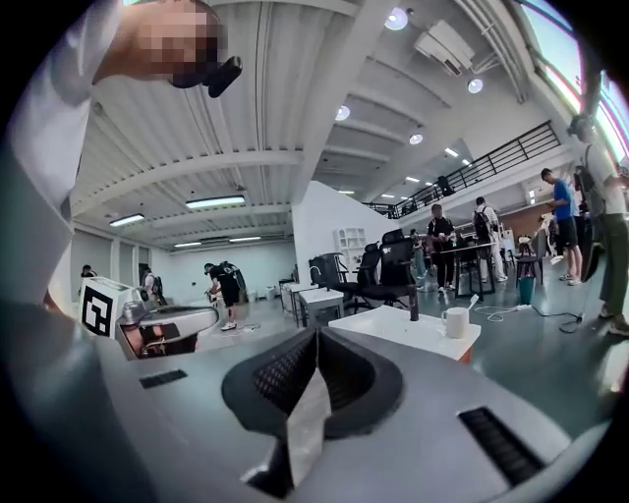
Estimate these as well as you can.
point <326, 125> distance from lens (m) ... 1.39
point <375, 293> distance from lens (m) ... 1.62
point <368, 252> distance from lens (m) ... 2.46
point <393, 240> distance from lens (m) ... 1.85
point <284, 210> distance from lens (m) ... 3.76
point <349, 242> distance from lens (m) ... 4.39
camera range to point <314, 163> (m) ... 2.05
